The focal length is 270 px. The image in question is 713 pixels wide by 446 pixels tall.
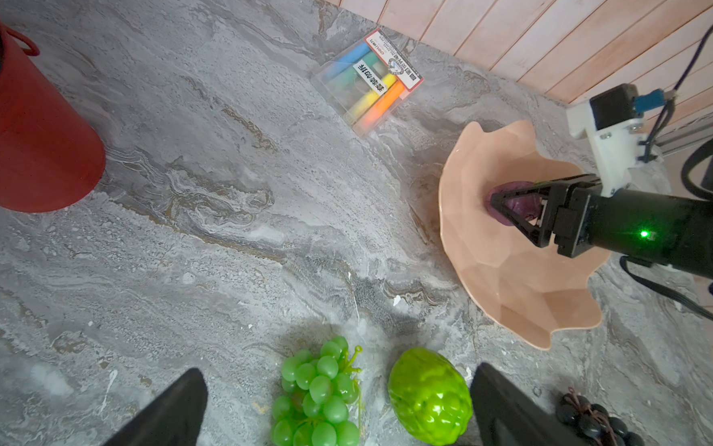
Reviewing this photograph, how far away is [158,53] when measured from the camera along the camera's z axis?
0.28m

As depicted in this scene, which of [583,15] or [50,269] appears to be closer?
[50,269]

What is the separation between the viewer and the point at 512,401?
7.6 centimetres

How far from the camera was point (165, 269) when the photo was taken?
0.773 feet

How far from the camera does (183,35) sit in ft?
0.97

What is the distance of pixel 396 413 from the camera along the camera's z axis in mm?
258

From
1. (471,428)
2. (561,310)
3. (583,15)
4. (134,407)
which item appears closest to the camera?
(134,407)

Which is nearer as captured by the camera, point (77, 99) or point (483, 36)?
point (77, 99)

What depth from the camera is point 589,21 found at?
437 millimetres

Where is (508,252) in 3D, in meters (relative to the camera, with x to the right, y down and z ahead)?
(0.206, 0.038, 0.384)

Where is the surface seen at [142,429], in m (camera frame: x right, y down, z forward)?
(-0.053, 0.048, 0.063)

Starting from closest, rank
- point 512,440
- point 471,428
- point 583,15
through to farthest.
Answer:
point 512,440 → point 471,428 → point 583,15

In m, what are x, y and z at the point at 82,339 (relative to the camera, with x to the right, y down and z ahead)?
(-0.222, 0.088, 0.203)

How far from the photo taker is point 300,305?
0.893 feet

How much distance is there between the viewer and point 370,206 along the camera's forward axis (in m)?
0.33

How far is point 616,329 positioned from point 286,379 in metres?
0.50

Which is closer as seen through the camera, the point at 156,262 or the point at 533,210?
the point at 156,262

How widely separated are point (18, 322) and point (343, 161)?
31.6 cm

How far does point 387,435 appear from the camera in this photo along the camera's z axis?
275 mm

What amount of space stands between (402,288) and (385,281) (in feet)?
0.08

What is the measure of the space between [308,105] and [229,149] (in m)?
0.11

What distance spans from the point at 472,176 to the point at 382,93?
157mm

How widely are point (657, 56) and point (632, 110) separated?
0.39 meters
